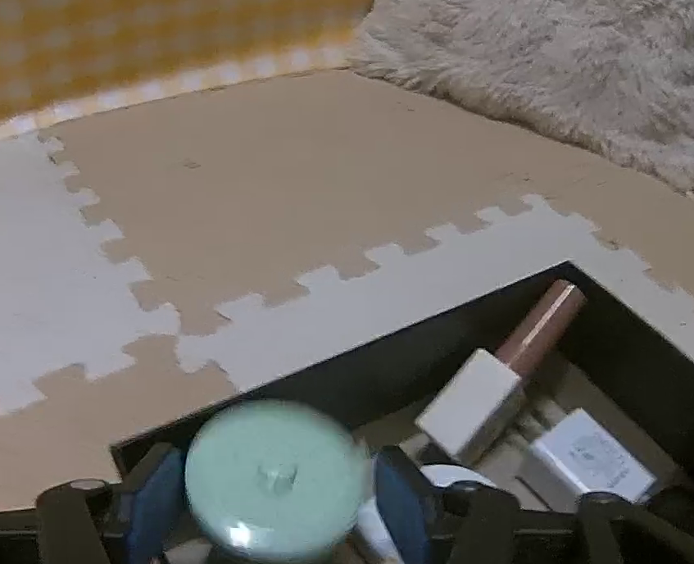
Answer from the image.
**Question:** Judge whether the point at <211, 111> lies more than 100 centimetres away from the camera.
**Answer:** nope

**Question:** Check whether the distance from the camera to the point at <380, 51> is below 30 centimetres.
**Answer:** nope

**Question:** Say which is nearer to the lens: the point at <603, 17> or the point at <150, 365>.
**Answer:** the point at <150, 365>

